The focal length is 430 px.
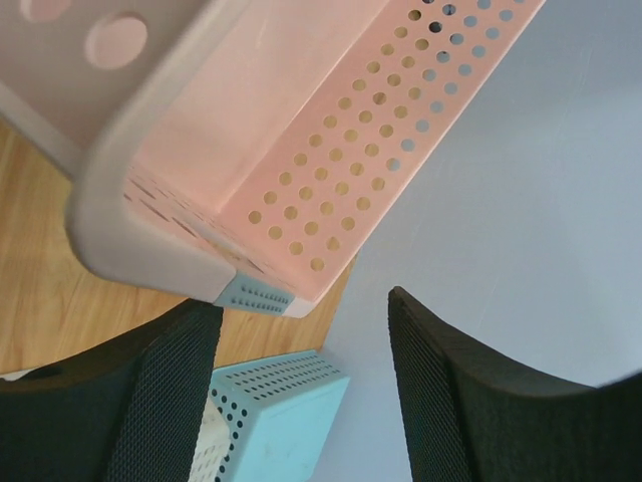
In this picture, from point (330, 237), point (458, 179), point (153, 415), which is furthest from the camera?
point (458, 179)

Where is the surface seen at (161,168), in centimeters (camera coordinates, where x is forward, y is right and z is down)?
(19.6, -7.3, -3.3)

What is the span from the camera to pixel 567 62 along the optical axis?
2.160 ft

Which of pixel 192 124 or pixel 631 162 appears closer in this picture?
pixel 192 124

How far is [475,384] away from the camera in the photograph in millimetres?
67

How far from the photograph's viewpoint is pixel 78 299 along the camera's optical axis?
0.337 meters

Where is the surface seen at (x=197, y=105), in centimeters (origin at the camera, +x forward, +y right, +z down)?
(19.1, -5.5, -6.0)

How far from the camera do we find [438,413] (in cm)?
8.3

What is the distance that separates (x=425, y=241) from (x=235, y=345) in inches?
14.35

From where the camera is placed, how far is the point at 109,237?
66 millimetres

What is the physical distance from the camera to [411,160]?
252mm

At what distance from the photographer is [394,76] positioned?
0.262 m

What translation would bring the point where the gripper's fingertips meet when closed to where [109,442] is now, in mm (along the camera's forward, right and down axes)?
(-79, -29, 14)

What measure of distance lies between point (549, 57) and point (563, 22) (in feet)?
0.186

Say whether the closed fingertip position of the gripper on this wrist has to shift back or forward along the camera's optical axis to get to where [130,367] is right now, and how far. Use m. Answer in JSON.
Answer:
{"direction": "back", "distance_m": 0.070}

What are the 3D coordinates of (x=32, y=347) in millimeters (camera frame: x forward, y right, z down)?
(319, -215, 80)

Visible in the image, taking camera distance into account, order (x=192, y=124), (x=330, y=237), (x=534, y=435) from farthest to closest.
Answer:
(x=330, y=237) > (x=192, y=124) > (x=534, y=435)

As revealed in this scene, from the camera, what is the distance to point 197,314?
119 millimetres

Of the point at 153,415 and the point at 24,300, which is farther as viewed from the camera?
the point at 24,300

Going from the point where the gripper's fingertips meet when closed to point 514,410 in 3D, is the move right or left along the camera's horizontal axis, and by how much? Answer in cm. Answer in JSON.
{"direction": "right", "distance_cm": 2.9}

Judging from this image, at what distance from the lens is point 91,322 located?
13.96 inches

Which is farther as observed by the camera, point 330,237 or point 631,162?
point 631,162

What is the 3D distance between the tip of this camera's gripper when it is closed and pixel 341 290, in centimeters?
63.6

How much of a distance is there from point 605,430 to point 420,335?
0.058m

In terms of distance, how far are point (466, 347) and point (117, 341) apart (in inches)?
2.94

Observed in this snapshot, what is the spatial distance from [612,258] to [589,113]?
0.713ft
